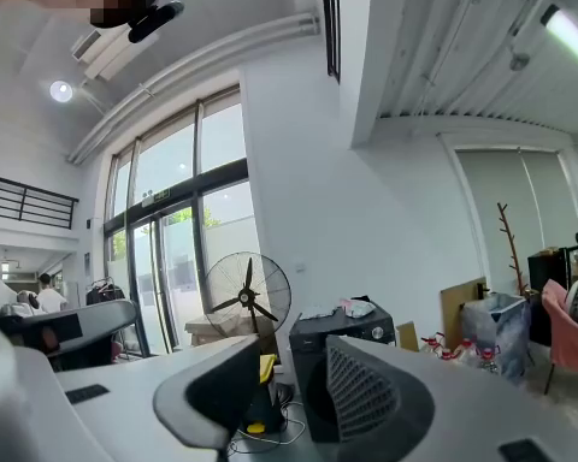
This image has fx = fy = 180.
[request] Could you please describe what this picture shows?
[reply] A wide-angle view from a gripper shows a white, high-ceilinged room with tall windows, a black fan, a dark front-loading appliance and a wooden coat stand.
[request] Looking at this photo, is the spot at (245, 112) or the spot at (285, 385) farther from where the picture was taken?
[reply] the spot at (245, 112)
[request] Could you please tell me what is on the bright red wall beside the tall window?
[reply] That wall is white, not red.
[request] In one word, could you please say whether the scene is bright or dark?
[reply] Bright
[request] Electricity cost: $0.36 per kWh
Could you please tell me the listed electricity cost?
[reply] $0.36 per kWh
